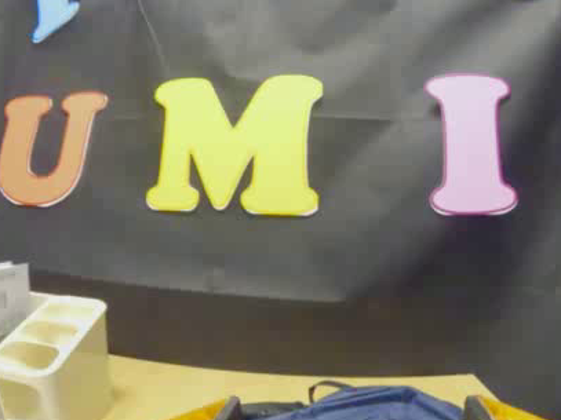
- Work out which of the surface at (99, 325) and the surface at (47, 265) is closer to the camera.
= surface at (99, 325)
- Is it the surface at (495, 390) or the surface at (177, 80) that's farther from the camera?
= surface at (177, 80)
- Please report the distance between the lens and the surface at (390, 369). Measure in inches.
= 31.3
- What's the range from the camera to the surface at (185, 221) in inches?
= 34.8
